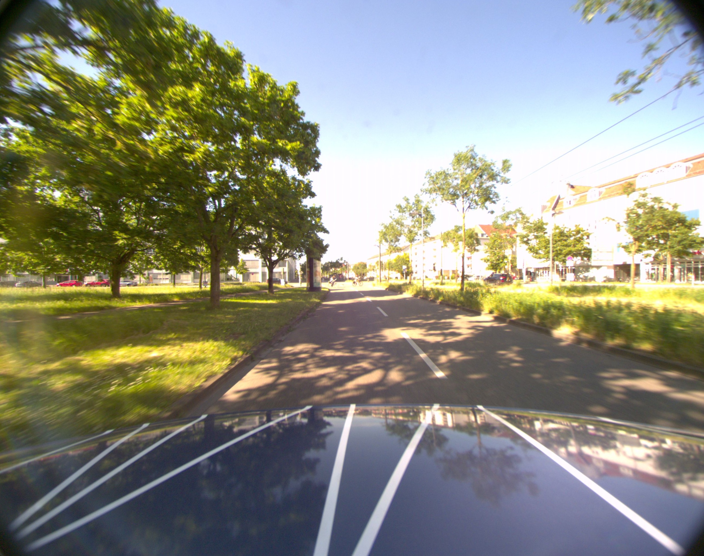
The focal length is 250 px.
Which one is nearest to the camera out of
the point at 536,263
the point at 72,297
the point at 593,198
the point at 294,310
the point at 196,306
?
the point at 294,310

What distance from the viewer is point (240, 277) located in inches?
2616

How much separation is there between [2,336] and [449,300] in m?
13.6

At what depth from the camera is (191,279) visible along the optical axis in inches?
2660

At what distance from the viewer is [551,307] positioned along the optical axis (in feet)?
23.1

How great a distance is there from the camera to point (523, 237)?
21440mm

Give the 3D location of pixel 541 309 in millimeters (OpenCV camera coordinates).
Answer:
(5582, 860, 7313)

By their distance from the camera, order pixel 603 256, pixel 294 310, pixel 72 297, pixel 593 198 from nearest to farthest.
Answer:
pixel 294 310 → pixel 72 297 → pixel 603 256 → pixel 593 198

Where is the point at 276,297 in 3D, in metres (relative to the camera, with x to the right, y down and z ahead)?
(-5.72, 1.26, 18.50)

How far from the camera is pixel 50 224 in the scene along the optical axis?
8877 mm

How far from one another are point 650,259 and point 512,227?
103 feet

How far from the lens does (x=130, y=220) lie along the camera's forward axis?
17.3 meters

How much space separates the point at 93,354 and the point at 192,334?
1.89 m

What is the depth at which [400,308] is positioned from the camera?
12.5 metres

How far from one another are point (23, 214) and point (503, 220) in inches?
1163

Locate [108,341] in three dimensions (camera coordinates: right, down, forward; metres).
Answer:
(-5.30, 1.31, 5.35)

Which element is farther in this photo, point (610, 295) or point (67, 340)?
point (610, 295)

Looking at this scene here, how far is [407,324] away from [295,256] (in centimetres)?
1383

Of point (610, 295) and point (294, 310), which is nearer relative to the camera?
point (294, 310)

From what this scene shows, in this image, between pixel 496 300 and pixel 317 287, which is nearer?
pixel 496 300

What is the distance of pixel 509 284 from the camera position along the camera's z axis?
23.3 metres

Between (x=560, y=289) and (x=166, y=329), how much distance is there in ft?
72.3

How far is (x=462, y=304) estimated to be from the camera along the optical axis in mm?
10924
